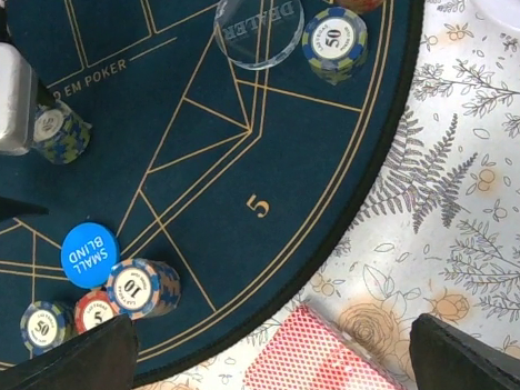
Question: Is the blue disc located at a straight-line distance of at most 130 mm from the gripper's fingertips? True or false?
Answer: False

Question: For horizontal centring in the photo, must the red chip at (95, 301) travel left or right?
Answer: Right

